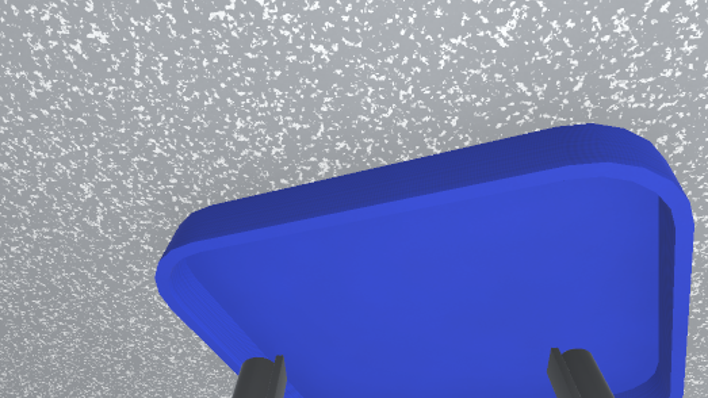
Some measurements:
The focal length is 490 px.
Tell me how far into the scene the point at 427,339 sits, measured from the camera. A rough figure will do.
Roughly 17 cm
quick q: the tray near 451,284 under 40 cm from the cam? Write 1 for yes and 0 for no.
1
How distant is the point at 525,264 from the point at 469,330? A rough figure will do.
Roughly 4 cm
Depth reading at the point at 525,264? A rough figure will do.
Roughly 14 cm
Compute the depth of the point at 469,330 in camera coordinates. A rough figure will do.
Roughly 17 cm
